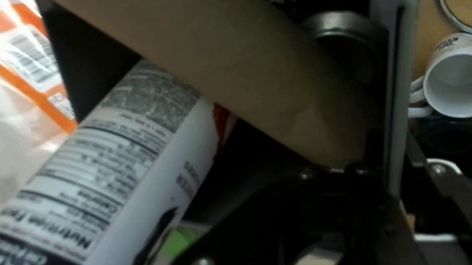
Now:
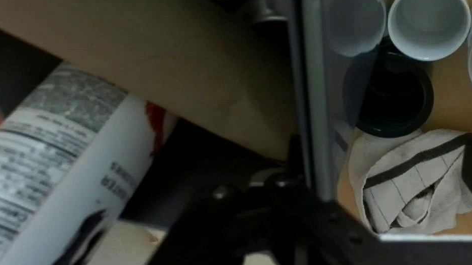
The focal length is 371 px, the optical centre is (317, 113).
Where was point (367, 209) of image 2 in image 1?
hidden
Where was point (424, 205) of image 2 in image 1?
out of view
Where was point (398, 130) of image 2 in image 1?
hidden
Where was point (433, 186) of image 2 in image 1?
out of view
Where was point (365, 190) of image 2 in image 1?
hidden
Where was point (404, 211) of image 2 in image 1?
out of view
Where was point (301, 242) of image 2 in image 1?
on the gripper
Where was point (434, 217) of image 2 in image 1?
out of view
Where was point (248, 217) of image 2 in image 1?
on the gripper
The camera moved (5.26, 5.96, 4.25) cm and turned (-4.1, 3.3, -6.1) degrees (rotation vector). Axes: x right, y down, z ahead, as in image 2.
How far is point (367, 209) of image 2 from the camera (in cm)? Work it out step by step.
Same point in image 1: hidden, so can't triangulate
Estimated depth ≈ 51.8 cm
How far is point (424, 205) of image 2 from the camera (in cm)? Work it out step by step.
Same point in image 1: out of view, so can't triangulate
Estimated depth ≈ 50.3 cm
